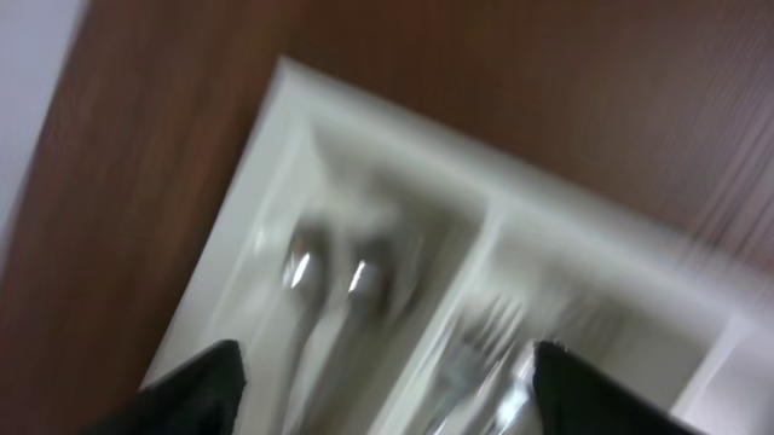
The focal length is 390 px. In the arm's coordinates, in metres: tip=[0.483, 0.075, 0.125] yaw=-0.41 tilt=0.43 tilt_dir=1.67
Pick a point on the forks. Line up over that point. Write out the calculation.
Forks: pixel (485, 351)
Spot straight below the gripper: (433, 266)
Error right in the image ≈ 0.029 m
Error up in the image ≈ -0.047 m
Image right, in the arm's axes = (cos(yaw), sin(yaw)) = (cos(-0.41), sin(-0.41)) = (0.917, -0.399)
Image up, in the arm's axes = (-sin(yaw), cos(yaw)) = (0.399, 0.917)
Move = error right · image right + error up · image up = 0.029 · (0.917, -0.399) + (-0.047) · (0.399, 0.917) = (0.008, -0.055) m
Goal = tip + move = (0.483, 0.075) + (0.008, -0.055) = (0.491, 0.020) m
Length of the move = √(0.008² + (-0.055)²) = 0.056 m
Lined up before the move (within 0.02 m)? 0.056 ≥ 0.02, so no
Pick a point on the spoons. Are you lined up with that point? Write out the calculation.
Spoons: pixel (327, 272)
Spot straight below the gripper: (433, 266)
Error right in the image ≈ -0.064 m
Error up in the image ≈ -0.007 m
Image right, in the arm's axes = (cos(yaw), sin(yaw)) = (cos(-0.41), sin(-0.41)) = (0.917, -0.399)
Image up, in the arm's axes = (-sin(yaw), cos(yaw)) = (0.399, 0.917)
Move = error right · image right + error up · image up = -0.064 · (0.917, -0.399) + (-0.007) · (0.399, 0.917) = (-0.061, 0.019) m
Goal = tip + move = (0.483, 0.075) + (-0.061, 0.019) = (0.422, 0.094) m
Length of the move = √((-0.061)² + 0.019²) = 0.064 m
Lined up (within 0.02 m)? 0.064 ≥ 0.02, so no
